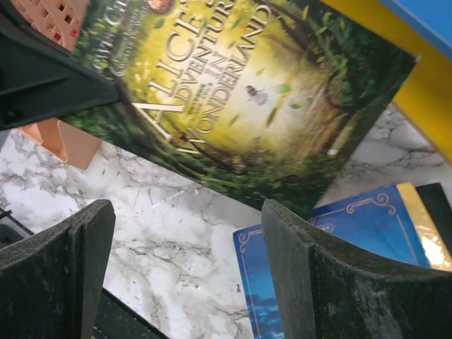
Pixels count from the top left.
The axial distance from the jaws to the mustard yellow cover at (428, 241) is 0.029m.
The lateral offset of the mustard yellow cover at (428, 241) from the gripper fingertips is 0.185m to the right.
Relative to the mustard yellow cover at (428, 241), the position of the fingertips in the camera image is higher.
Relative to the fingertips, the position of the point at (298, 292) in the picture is lower.
